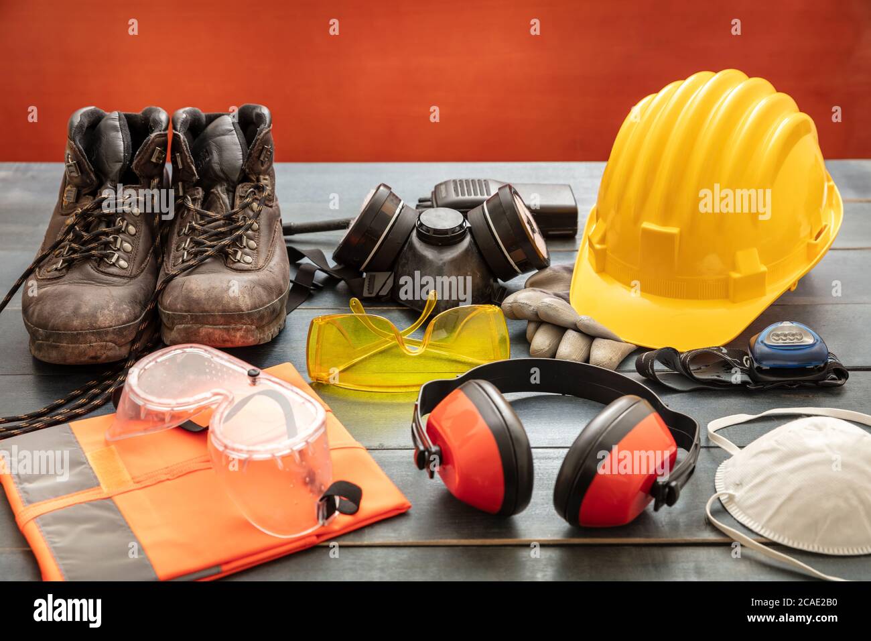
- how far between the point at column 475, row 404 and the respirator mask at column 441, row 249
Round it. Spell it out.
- Twenty-eight centimetres.
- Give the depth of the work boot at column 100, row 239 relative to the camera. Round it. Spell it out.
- One hundred twelve centimetres.
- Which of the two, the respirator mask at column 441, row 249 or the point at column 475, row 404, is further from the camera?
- The respirator mask at column 441, row 249.
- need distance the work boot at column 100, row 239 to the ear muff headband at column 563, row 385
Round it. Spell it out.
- Forty centimetres.
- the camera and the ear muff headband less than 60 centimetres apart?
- No.
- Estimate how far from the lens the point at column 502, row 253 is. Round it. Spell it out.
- One hundred fifteen centimetres.
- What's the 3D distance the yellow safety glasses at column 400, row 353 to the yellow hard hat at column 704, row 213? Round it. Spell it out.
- Twenty-six centimetres.
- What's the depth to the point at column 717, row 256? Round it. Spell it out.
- One hundred nine centimetres.
